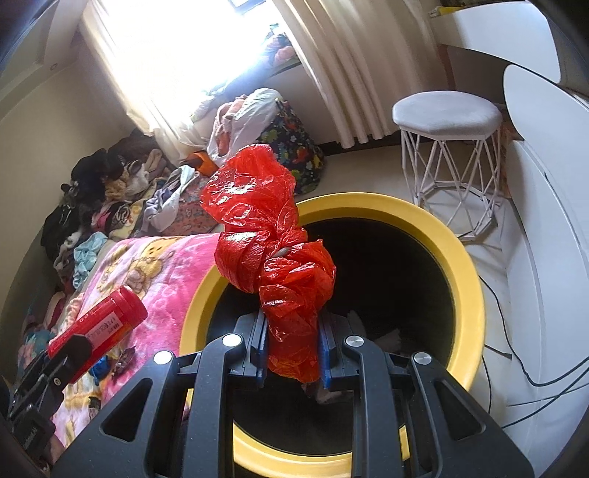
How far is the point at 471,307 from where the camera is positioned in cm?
11.0

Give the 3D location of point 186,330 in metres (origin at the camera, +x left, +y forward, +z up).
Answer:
(0.112, 0.205, -0.093)

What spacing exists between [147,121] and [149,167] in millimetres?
464

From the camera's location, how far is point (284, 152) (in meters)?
1.074

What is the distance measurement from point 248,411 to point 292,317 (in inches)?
6.48

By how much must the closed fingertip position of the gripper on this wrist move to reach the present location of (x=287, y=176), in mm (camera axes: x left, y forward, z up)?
(5, 24, 82)

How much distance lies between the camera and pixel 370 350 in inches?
2.85

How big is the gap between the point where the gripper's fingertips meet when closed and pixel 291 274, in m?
0.038

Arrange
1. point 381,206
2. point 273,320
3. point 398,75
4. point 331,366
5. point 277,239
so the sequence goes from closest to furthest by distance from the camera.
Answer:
point 331,366
point 273,320
point 277,239
point 381,206
point 398,75

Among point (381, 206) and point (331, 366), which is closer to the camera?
point (331, 366)

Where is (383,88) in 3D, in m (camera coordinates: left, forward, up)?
(-0.454, 0.869, 0.766)

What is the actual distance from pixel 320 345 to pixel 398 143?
1371 millimetres

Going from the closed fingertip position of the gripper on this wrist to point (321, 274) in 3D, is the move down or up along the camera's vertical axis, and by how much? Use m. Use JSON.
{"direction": "up", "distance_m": 0.022}

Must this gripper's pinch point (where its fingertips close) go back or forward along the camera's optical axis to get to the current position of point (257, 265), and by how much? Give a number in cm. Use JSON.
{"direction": "back", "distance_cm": 2.2}

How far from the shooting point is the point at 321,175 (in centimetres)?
130.5

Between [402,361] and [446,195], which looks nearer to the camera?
[402,361]

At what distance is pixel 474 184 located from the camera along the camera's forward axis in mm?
724

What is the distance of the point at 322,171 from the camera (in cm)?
132.1

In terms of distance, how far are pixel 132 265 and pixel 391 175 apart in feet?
3.741

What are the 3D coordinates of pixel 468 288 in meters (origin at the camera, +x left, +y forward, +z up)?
(-0.122, 0.119, -0.032)

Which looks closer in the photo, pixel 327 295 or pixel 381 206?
pixel 327 295

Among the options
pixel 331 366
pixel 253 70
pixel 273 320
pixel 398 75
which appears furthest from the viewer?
pixel 253 70

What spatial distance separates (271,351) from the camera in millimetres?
95

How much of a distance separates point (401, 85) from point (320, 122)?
53.2cm

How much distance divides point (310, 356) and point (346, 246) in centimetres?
18.5

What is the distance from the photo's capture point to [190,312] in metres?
0.220

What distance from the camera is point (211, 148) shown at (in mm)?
1118
